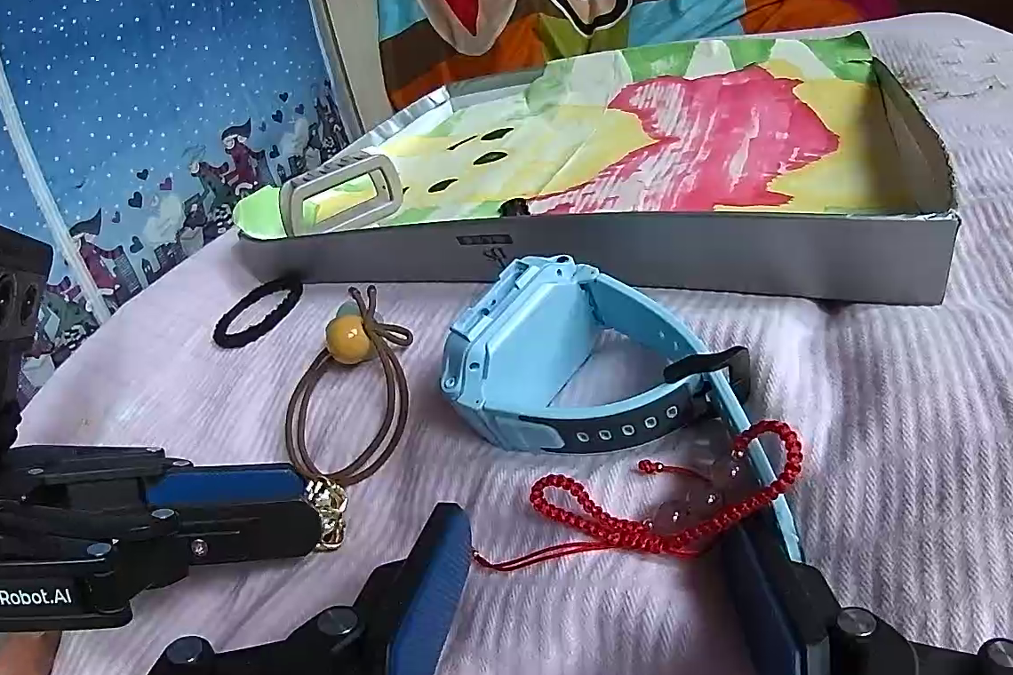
**Sweeping across the image from its left edge, which of the yellow bead at (346, 340) or the blue watch would the gripper draw level with first?**
The yellow bead

**From the camera's view, which side of the yellow bead at (346, 340) faces away from the blue watch, left or right, so a sideways reach there won't hit the blue watch?**
Left

